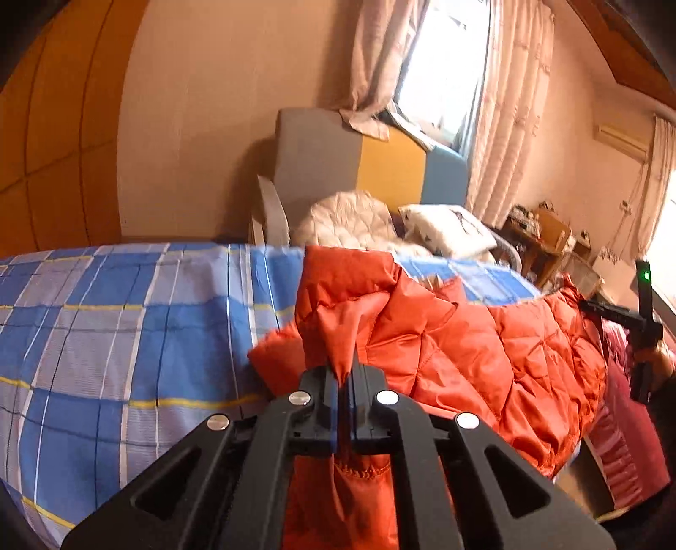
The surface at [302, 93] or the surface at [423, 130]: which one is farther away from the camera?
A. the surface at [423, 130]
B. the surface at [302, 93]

A. the surface at [423, 130]

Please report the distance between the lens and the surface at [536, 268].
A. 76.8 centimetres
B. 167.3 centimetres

B. 167.3 centimetres

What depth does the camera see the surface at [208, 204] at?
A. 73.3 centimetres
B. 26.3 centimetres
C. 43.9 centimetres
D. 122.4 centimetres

D. 122.4 centimetres

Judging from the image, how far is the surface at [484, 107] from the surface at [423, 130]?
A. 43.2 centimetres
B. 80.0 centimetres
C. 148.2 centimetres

A. 43.2 centimetres

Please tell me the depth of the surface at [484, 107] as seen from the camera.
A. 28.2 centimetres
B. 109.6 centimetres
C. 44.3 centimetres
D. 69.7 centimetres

B. 109.6 centimetres

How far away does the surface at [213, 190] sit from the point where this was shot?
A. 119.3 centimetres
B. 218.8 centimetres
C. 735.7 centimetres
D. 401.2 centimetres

A. 119.3 centimetres

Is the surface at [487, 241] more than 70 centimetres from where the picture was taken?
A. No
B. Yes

B. Yes

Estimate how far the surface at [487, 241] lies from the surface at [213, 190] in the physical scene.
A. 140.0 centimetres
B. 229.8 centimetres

A. 140.0 centimetres

